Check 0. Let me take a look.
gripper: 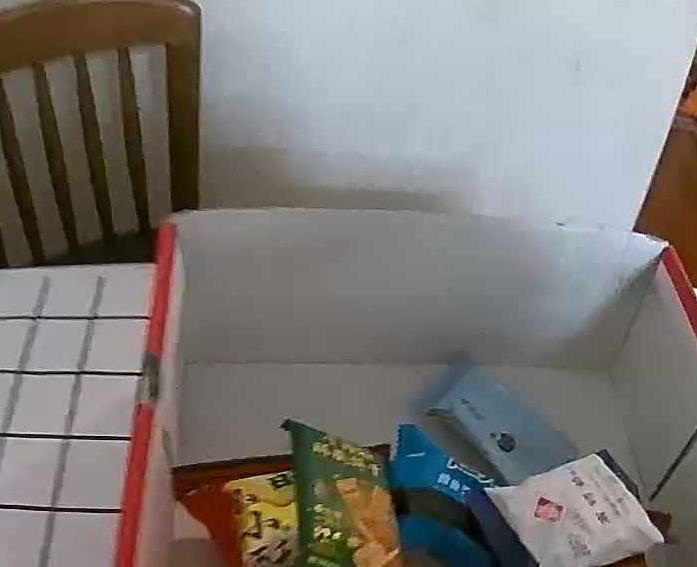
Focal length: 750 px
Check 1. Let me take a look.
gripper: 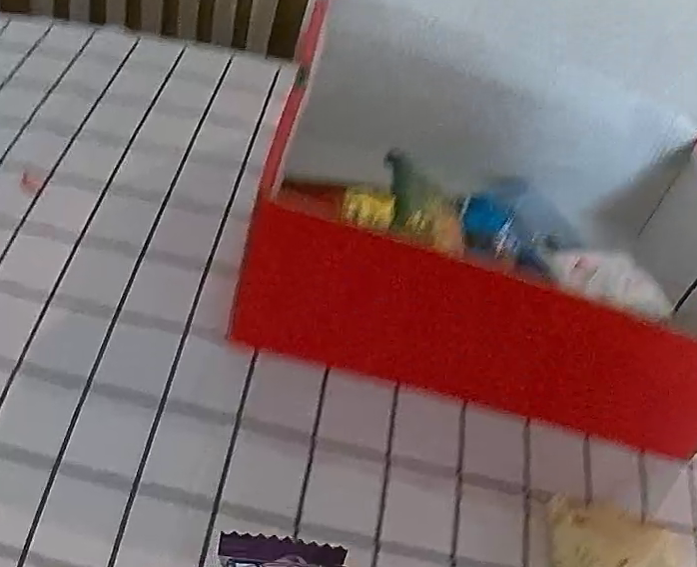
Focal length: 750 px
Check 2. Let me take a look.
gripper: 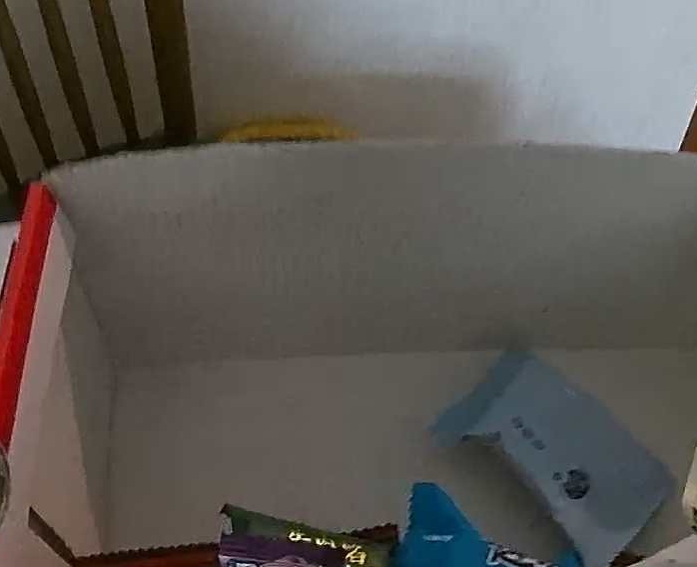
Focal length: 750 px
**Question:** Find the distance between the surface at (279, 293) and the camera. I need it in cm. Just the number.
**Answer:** 27.6

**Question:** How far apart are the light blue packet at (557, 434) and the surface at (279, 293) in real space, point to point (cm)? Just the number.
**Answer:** 11.6

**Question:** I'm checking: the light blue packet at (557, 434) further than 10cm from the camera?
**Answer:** Yes.

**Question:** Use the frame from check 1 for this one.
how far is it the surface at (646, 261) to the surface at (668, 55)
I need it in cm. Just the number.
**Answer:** 86.1

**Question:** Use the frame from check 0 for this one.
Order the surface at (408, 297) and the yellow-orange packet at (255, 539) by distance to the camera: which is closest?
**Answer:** yellow-orange packet at (255, 539)

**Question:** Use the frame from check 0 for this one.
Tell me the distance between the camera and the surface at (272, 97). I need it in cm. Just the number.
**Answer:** 111.8

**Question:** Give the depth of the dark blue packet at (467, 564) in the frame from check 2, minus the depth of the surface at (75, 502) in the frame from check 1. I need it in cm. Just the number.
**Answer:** -9.8

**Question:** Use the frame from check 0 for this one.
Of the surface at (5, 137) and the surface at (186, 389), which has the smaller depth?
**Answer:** surface at (186, 389)

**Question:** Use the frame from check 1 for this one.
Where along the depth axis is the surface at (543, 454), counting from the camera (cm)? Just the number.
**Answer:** 38.7

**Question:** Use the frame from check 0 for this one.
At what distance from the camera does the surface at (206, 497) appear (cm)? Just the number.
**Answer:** 33.7

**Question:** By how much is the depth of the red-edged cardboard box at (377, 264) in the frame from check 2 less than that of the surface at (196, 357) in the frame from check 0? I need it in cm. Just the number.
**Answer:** 16.0

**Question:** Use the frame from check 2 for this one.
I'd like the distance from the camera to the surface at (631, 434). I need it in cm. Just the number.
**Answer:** 27.4

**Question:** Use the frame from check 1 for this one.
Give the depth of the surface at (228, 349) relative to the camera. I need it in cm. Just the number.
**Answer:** 38.2

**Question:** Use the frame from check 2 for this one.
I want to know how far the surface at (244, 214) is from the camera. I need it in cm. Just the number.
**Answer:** 24.6

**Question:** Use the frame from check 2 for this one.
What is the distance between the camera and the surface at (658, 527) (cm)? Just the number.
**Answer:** 26.7

